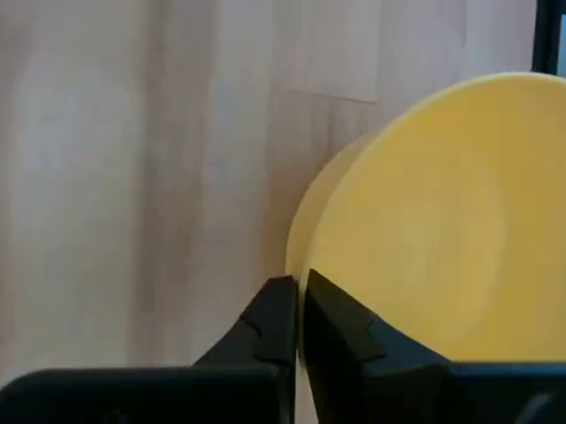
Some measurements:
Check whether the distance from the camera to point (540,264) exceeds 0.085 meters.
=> yes
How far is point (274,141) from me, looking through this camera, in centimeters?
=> about 14.5 centimeters
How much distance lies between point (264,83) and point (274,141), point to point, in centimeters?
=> about 2.2 centimeters
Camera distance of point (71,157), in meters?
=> about 0.117 meters
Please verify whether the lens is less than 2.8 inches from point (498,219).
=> no
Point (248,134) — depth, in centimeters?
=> about 14.1 centimeters
